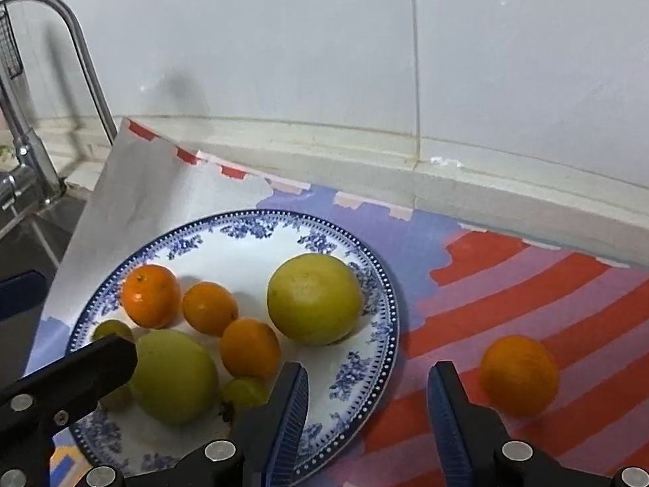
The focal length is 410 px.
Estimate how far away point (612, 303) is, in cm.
22.7
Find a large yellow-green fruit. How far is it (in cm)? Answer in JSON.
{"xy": [314, 296], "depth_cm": 20.3}
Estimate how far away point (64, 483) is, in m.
0.16
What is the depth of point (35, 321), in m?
0.29
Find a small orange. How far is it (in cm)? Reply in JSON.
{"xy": [248, 344], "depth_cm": 19.9}
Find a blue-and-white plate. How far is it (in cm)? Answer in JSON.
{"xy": [236, 251], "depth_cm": 28.7}
